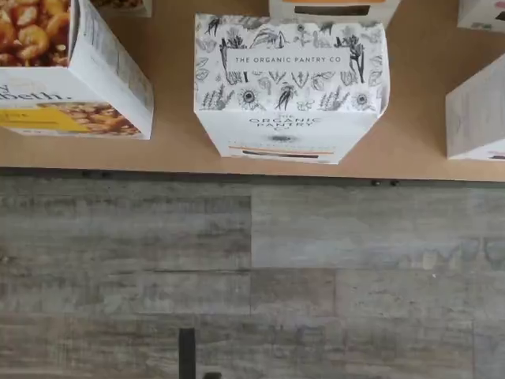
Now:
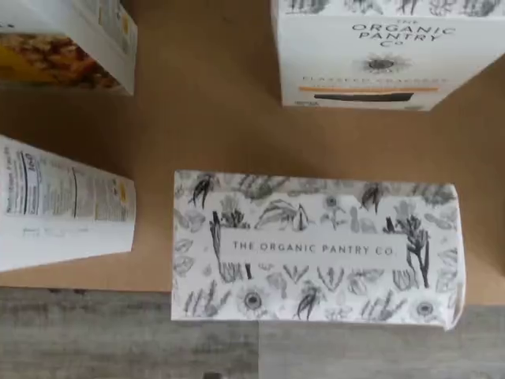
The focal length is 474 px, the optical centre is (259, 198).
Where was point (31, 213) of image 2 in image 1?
[95, 48]
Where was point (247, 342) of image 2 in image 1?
[242, 228]
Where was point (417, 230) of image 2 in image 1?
[356, 45]
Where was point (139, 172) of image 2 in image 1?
[155, 77]
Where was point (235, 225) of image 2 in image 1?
[237, 46]
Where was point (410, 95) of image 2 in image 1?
[368, 8]
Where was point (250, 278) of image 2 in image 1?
[247, 81]
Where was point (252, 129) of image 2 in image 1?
hidden
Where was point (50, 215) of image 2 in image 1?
[105, 60]
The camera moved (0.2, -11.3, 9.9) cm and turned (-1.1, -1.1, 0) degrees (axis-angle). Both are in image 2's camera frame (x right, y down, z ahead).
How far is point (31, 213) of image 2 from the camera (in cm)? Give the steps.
Same point in image 1: (95, 48)
Lens distortion: small
Corrected for the turn = (95, 48) rotated by (1.1, 1.1, 0) degrees = (104, 39)
Shift in y = 39 − 213 = -174 px
Pixels from centre = 39 − 198 = -159 px
Depth = (focal length × move down − pixels from centre × move ahead) / shift = (474 × (-11.3) − (-159) × 9.9) / (-174) = (-5356.2 − (-1574.1)) / (-174) = -3782.1 / (-174) = 21.7 cm
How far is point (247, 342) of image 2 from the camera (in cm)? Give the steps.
Same point in image 1: (242, 228)
Lens distortion: small
Corrected for the turn = (242, 228) rotated by (1.1, 1.1, 0) degrees = (251, 219)
Shift in y = 219 − 342 = -123 px
Pixels from centre = 219 − 198 = 21 px
Depth = (focal length × move down − pixels from centre × move ahead) / shift = (474 × (-11.3) − 21 × 9.9) / (-123) = (-5356.2 − 207.9) / (-123) = -5564.1 / (-123) = 45.2 cm
